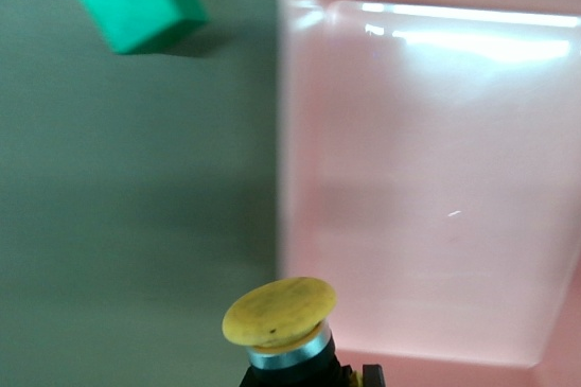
Question: Suppose the planner mirrors the frame horizontally. Which side, left or right, holds the green cube located at [139, 13]?
Answer: right

Question: Which way would you flick the cap located at [279, 311], right or left from the camera's view, to shrink its gap to the green cube located at [139, 13]?
Answer: left

Question: If this photo were flipped left to right, which half would the part of the tray located at [445, 223] appear in, left or right?
Answer: left

Question: Pulled directly away from the camera, would the cap located at [279, 311] lead the way ahead of the green cube located at [139, 13]?
Answer: no

